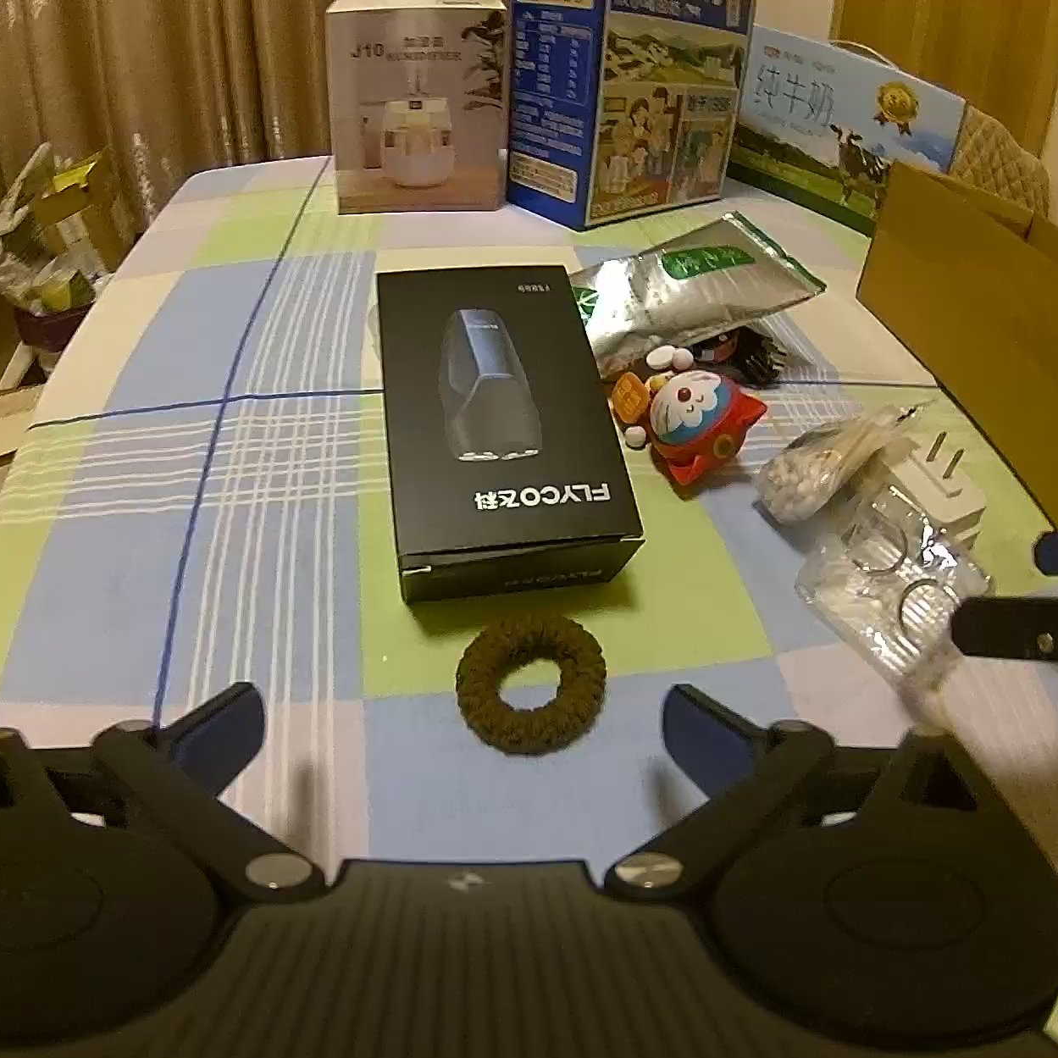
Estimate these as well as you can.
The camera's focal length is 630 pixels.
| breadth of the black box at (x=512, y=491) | 3.0 in |
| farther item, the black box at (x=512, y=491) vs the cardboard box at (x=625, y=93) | the cardboard box |
